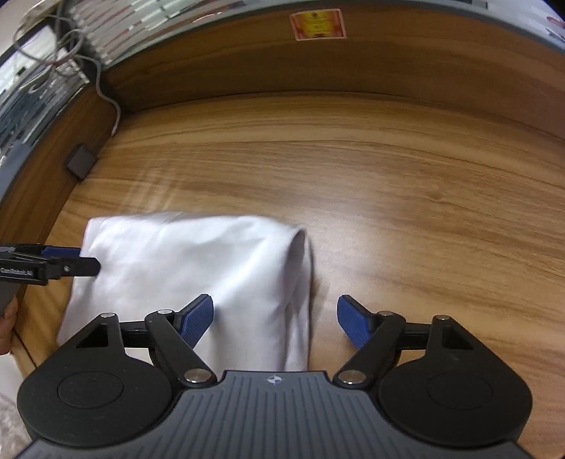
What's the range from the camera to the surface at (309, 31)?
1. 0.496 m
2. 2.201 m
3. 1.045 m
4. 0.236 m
4
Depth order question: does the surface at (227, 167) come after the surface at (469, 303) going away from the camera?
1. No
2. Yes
2
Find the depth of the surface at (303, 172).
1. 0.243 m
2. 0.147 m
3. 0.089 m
1
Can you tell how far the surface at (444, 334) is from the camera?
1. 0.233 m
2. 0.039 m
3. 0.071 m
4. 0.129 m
3
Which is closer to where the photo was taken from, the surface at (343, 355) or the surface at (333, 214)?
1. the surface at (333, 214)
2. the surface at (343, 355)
2
